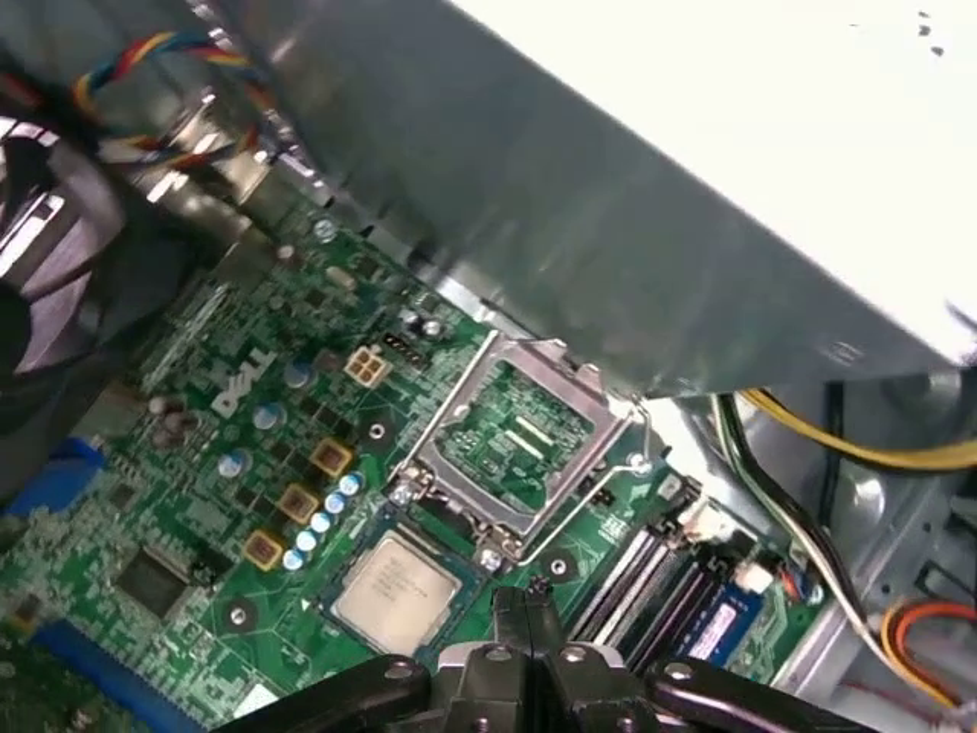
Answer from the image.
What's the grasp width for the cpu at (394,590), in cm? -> 3.4 centimeters.
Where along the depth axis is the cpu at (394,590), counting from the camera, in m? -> 0.194 meters.
